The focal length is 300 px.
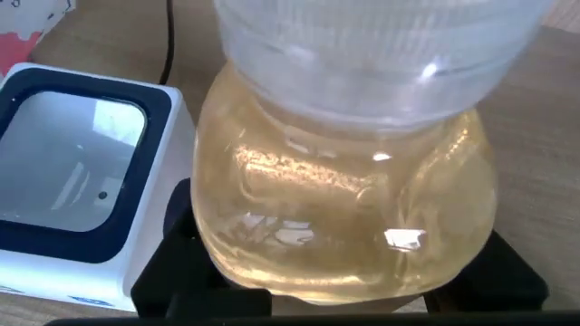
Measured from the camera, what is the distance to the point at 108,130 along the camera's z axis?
15.7 cm

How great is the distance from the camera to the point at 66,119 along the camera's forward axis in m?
0.16

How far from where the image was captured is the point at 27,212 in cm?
13.3

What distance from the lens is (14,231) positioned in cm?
12.9

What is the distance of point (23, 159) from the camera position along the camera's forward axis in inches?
5.62

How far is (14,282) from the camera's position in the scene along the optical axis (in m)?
0.12
